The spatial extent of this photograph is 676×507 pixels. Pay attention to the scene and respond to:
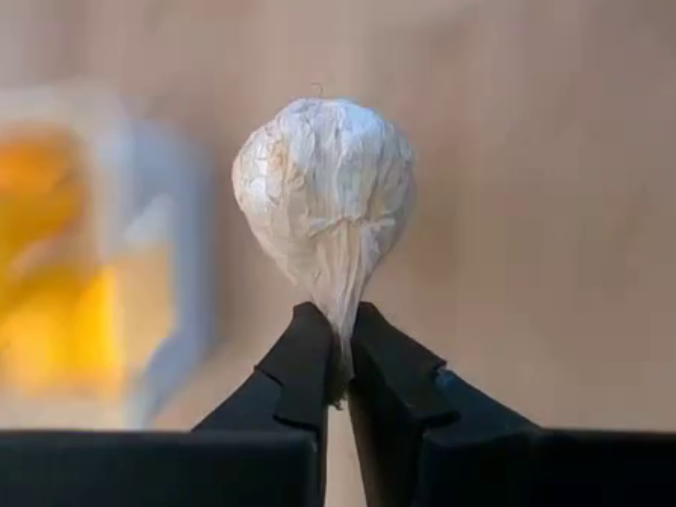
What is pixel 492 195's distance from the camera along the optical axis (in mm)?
214

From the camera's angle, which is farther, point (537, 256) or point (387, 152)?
point (537, 256)

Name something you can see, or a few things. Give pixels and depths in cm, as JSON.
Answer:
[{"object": "whitish garlic bulb", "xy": [324, 179], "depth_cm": 10.0}]

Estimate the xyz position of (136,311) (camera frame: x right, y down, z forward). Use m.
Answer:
(-0.073, 0.021, 0.171)

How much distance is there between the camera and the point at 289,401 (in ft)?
0.213

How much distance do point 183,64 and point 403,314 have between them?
15.9 centimetres

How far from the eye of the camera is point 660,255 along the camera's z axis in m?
0.206

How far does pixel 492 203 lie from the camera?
21.5 cm

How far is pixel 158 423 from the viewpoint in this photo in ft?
0.835

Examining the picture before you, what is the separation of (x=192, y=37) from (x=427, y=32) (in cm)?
11.0

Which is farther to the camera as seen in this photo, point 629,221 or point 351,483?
point 351,483

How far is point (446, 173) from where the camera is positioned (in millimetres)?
217

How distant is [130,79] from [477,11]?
0.542 ft

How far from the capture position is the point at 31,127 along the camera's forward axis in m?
0.167

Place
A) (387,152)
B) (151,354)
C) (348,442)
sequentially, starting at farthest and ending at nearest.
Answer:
(348,442) > (151,354) > (387,152)

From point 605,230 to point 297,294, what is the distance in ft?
0.438

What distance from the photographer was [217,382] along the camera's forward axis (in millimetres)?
246

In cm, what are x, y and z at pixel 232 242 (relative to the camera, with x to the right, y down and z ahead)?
(-5.2, -0.5, 23.7)
